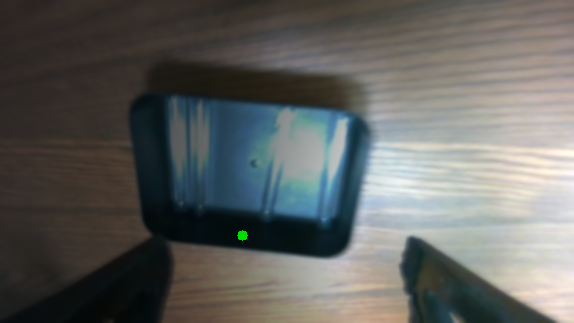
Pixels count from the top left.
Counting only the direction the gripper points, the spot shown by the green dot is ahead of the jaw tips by 5.2 in.
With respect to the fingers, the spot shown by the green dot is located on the left.
